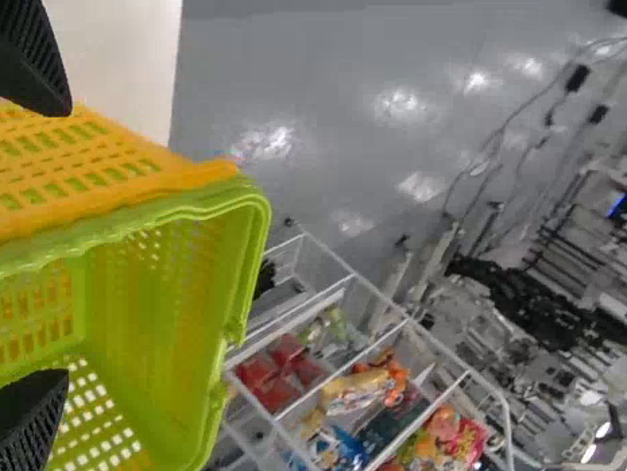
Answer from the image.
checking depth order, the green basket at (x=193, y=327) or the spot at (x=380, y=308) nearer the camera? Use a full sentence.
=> Comparing the green basket at (x=193, y=327) and the spot at (x=380, y=308), the smaller distance from the camera belongs to the green basket at (x=193, y=327).
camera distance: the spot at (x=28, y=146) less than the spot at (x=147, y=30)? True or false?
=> true
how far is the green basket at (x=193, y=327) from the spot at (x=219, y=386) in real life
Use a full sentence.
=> distance from the spot at (x=219, y=386) to the green basket at (x=193, y=327) is roughly 0.059 metres
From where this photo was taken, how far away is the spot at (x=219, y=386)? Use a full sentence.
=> As far as I can tell, the spot at (x=219, y=386) is 0.432 metres from the camera.
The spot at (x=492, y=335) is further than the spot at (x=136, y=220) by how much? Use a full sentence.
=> From the camera, the spot at (x=492, y=335) is more distant than the spot at (x=136, y=220) by 3.546 metres.
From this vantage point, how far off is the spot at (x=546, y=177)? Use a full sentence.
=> The distance between the lens and the spot at (x=546, y=177) is 5.589 metres.
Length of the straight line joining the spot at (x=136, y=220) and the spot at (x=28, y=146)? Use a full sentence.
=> The 3D distance between the spot at (x=136, y=220) and the spot at (x=28, y=146) comes to 0.128 metres.
